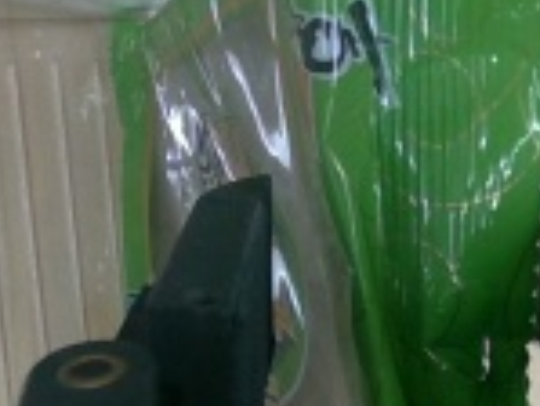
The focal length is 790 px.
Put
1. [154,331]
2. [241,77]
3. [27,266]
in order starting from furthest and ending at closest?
[27,266] → [241,77] → [154,331]

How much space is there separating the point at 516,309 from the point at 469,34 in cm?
3.1

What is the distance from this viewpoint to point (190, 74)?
14.0cm

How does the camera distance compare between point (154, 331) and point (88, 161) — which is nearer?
point (154, 331)

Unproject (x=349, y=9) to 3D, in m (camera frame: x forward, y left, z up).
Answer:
(0.087, -0.009, 0.022)

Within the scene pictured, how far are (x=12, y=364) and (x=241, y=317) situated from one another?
0.496ft

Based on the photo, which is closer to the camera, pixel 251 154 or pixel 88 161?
pixel 251 154

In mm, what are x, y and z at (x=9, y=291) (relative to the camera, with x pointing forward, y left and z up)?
(208, 66, -23)

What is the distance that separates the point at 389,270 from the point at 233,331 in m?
0.024

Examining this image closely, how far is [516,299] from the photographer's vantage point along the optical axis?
0.075 meters

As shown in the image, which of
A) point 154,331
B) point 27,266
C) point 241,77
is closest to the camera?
point 154,331

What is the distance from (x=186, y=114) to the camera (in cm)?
15.2

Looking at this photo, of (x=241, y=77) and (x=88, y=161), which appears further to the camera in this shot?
(x=88, y=161)

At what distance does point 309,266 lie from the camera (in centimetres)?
8.6

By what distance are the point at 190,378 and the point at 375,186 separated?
3.1 centimetres

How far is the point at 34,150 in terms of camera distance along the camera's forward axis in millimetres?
209

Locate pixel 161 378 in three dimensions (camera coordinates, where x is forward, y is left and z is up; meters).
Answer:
(0.071, 0.009, -0.015)

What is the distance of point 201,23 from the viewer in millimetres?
125

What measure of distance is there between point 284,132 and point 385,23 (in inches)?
0.65

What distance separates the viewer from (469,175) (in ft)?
0.271

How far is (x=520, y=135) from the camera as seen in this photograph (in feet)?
0.252

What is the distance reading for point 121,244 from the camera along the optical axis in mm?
216
